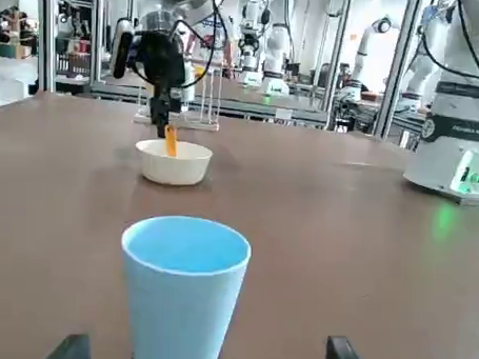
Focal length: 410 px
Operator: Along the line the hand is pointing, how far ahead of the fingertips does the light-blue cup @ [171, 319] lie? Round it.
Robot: Approximately 3 inches.
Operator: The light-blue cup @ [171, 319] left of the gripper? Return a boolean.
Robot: True
